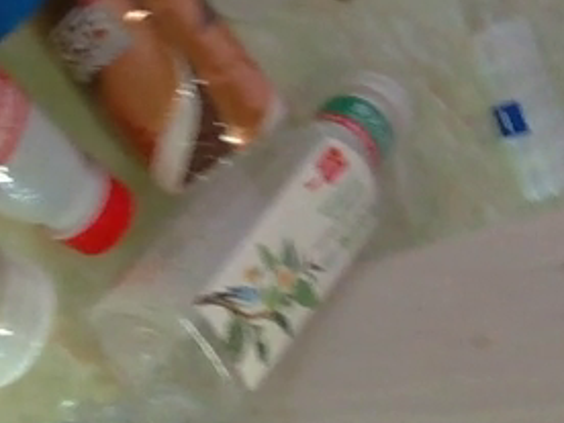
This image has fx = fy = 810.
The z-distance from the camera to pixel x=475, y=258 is 294 millimeters.
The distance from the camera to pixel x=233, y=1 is 371 millimeters.
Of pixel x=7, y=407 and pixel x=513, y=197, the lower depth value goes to pixel x=7, y=407.
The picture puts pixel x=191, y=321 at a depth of 257 millimeters.
